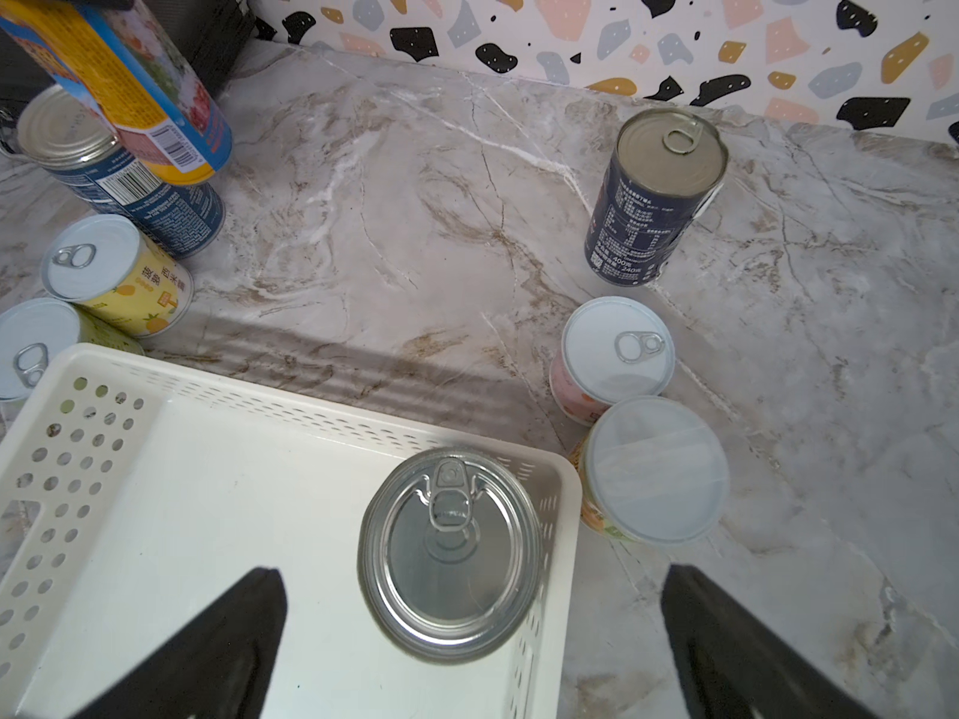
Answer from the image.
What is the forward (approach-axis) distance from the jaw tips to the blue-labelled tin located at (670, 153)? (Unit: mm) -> 240
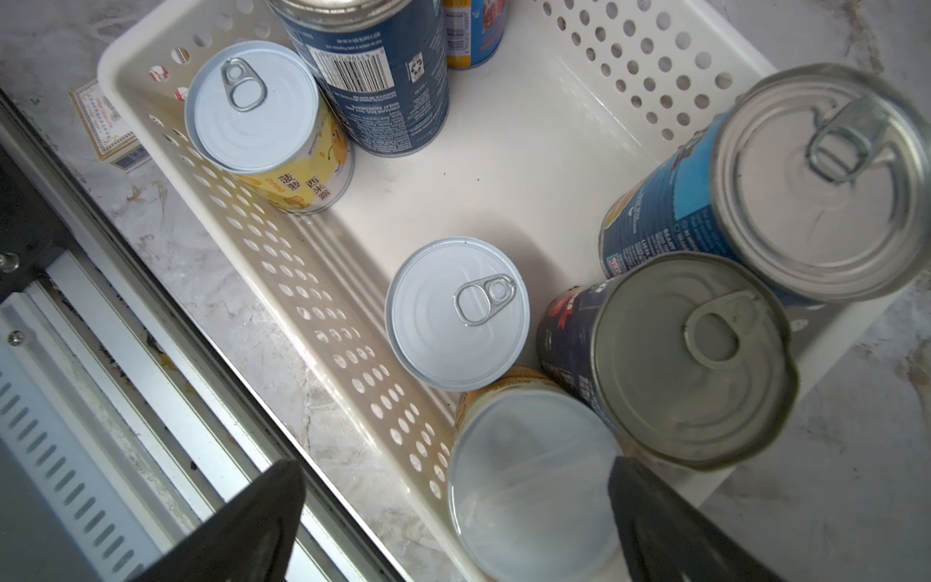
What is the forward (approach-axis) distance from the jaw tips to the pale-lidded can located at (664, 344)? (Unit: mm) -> 39
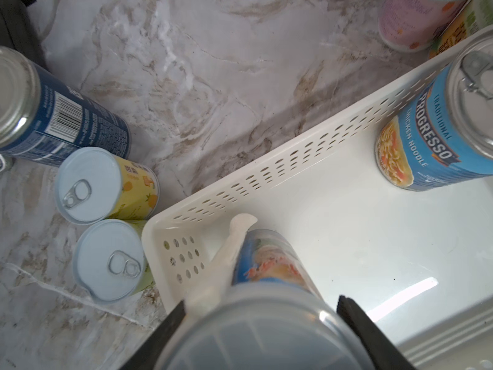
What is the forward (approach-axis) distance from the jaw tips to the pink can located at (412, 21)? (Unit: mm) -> 206
